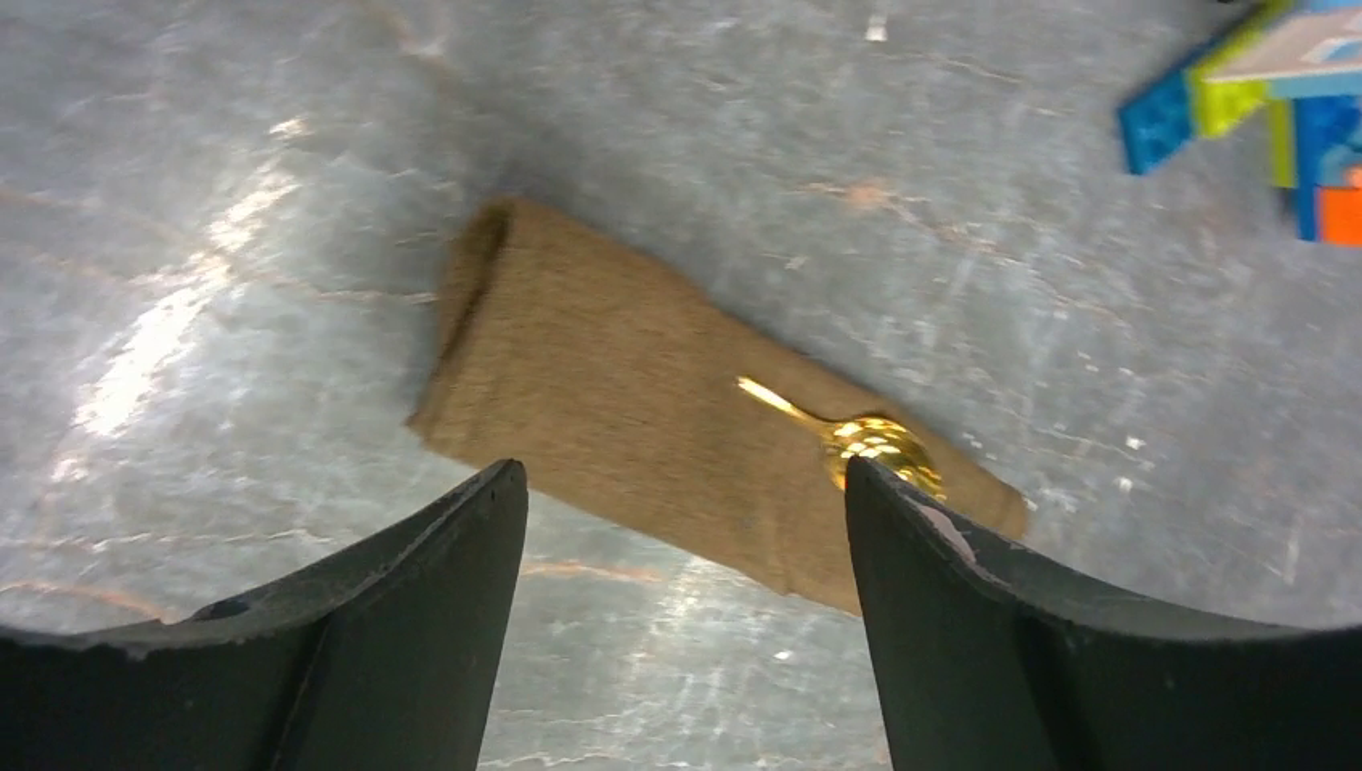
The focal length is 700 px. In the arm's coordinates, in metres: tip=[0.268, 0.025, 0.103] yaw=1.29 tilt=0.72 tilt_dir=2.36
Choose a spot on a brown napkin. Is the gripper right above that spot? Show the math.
Brown napkin: at (593, 357)
Spot straight below the gripper: (594, 394)
Offset right in the picture ≈ 0.000 m
Offset up in the picture ≈ 0.012 m
Picture right, in the arm's axes = (cos(yaw), sin(yaw)) = (cos(1.29), sin(1.29)) = (0.277, 0.961)
Picture up, in the arm's axes = (-sin(yaw), cos(yaw)) = (-0.961, 0.277)
Move = offset right × picture right + offset up × picture up = 0.000 × (0.277, 0.961) + 0.012 × (-0.961, 0.277) = (-0.012, 0.003) m
Target = tip + move = (0.268, 0.025) + (-0.012, 0.003) = (0.256, 0.028) m
Length of the move = √((-0.012)² + 0.003²) = 0.012 m
Lined up (within 0.02 m)? 0.012 < 0.02, so yes
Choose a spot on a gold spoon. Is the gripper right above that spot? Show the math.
Gold spoon: at (872, 437)
Spot straight below the gripper: (594, 394)
Offset right in the picture ≈ 0.114 m
Offset up in the picture ≈ -0.033 m
Picture right, in the arm's axes = (cos(yaw), sin(yaw)) = (cos(1.29), sin(1.29)) = (0.277, 0.961)
Picture up, in the arm's axes = (-sin(yaw), cos(yaw)) = (-0.961, 0.277)
Move = offset right × picture right + offset up × picture up = 0.114 × (0.277, 0.961) + (-0.033) × (-0.961, 0.277) = (0.063, 0.100) m
Target = tip + move = (0.268, 0.025) + (0.063, 0.100) = (0.331, 0.125) m
Length of the move = √(0.063² + 0.100²) = 0.118 m
Lined up (within 0.02 m)? 0.118 ≥ 0.02, so no
